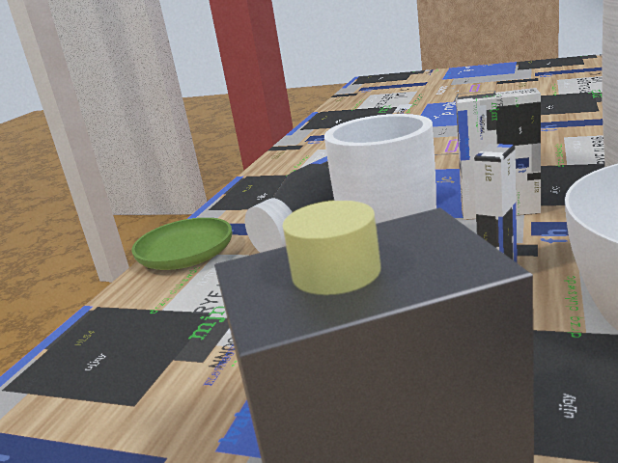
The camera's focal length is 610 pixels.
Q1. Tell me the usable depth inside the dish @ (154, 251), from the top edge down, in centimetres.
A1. 0.9

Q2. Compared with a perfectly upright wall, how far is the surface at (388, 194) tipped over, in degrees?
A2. 2

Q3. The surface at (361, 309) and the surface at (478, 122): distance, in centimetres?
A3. 22.1

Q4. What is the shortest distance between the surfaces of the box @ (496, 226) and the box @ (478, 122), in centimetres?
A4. 5.3

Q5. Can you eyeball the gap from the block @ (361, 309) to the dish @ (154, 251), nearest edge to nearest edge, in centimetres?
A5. 15.7

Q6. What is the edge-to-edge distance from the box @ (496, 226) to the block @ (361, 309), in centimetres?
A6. 8.6

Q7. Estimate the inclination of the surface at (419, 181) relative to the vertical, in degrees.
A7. 1

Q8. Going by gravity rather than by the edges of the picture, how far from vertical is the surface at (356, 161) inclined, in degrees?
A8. 0

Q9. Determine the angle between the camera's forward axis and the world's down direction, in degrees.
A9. 66

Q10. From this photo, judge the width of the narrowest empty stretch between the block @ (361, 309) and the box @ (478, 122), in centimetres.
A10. 15.7

